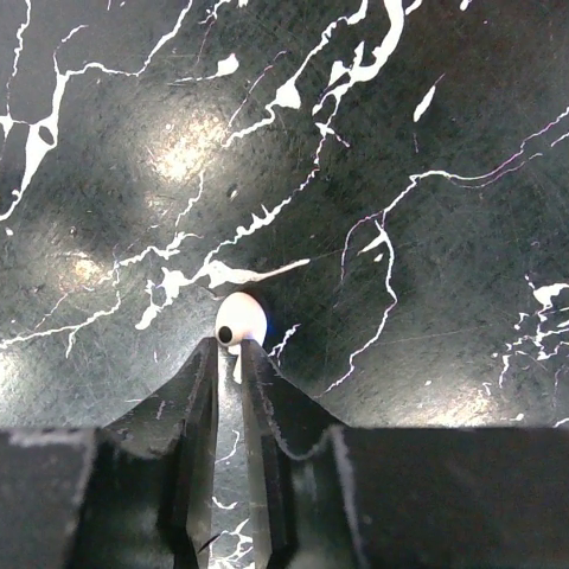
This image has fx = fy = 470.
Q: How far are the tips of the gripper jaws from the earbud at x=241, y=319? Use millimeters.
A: 11 millimeters
